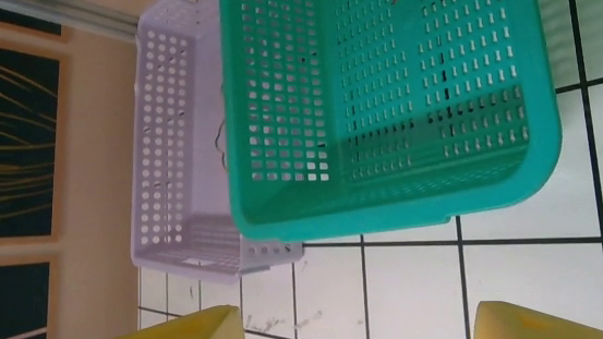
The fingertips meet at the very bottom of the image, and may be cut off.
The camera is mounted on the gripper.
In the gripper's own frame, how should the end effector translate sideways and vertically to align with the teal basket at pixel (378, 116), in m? 0.024 right, 0.060 down
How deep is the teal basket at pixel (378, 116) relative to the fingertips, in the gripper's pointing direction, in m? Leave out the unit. 0.301
